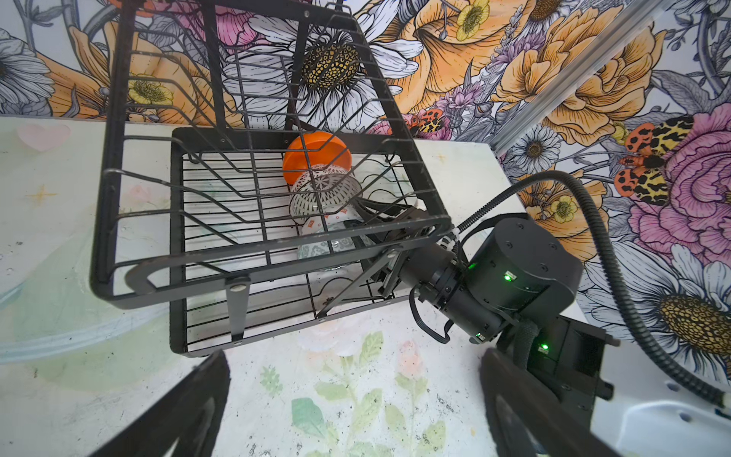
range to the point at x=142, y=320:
30.5 centimetres.
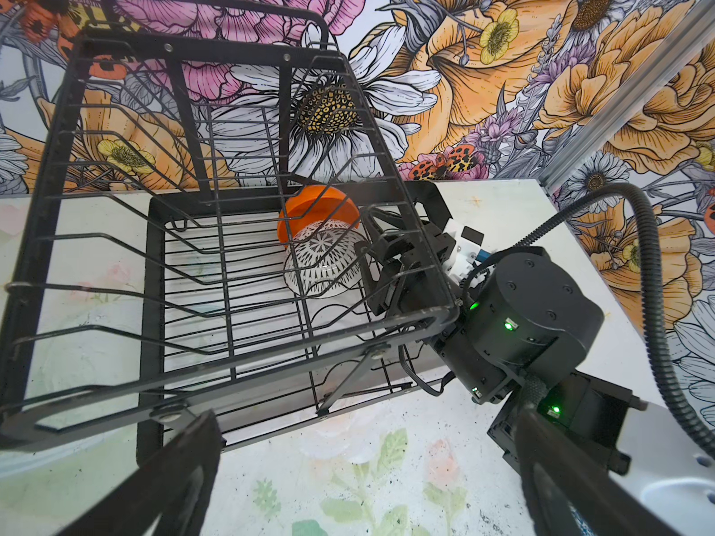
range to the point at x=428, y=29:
37.9 centimetres.
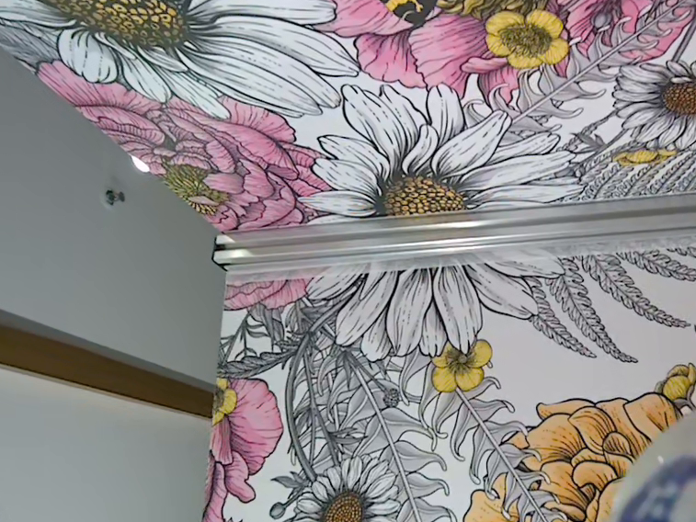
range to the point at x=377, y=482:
64.9 centimetres.
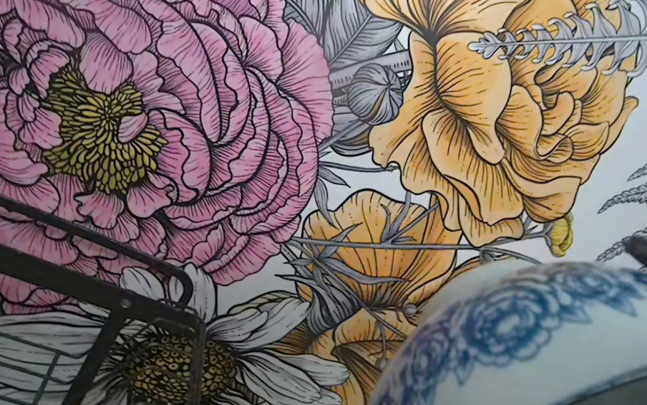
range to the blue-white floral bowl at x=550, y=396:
8.9 centimetres.
